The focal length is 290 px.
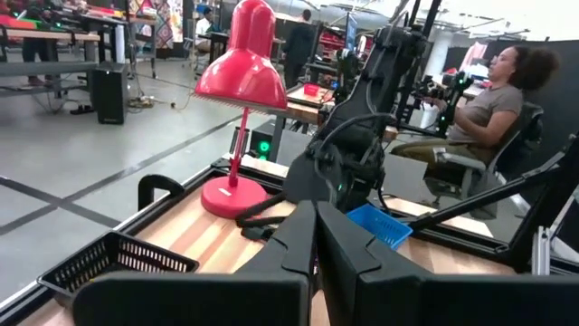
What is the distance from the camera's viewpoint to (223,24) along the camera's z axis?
198.20 inches

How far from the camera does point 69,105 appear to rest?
3.494 meters

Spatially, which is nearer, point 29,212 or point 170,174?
point 29,212

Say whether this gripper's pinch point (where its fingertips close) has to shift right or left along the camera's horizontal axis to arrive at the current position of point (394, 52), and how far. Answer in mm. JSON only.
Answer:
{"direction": "right", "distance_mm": 149}

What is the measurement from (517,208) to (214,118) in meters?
3.841

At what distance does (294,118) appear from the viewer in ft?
5.755

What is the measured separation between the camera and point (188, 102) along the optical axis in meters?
4.576

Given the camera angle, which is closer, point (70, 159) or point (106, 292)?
point (106, 292)

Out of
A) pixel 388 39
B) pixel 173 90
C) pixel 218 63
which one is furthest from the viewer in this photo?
pixel 173 90

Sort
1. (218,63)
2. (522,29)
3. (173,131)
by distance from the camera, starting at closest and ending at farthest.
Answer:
(218,63)
(173,131)
(522,29)

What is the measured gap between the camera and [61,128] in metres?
2.912

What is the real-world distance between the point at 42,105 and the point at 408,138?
398.2cm

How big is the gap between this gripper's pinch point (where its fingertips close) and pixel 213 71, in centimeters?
29.5

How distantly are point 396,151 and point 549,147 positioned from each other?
224.8 cm

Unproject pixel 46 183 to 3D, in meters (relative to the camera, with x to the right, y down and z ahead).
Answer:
(-1.728, 0.128, 2.045)

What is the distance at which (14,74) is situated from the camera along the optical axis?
110.17 inches

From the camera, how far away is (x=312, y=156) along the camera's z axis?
1.101ft

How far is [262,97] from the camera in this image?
1.151ft

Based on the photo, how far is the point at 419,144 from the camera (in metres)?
1.747

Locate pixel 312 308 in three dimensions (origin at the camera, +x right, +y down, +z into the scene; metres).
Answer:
(0.032, 0.219, 0.447)

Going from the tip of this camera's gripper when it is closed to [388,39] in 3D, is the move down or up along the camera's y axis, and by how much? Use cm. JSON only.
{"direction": "up", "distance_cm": 21.4}

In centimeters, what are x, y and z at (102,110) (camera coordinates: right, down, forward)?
(-208.6, -61.0, 321.1)

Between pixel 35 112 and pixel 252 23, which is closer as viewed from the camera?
pixel 252 23

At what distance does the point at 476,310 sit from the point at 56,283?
1.567 feet

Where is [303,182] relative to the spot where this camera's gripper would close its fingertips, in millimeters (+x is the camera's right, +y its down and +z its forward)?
(3, 0, 216)

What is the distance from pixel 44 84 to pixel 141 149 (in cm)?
169.4

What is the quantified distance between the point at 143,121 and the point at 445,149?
10.669 feet
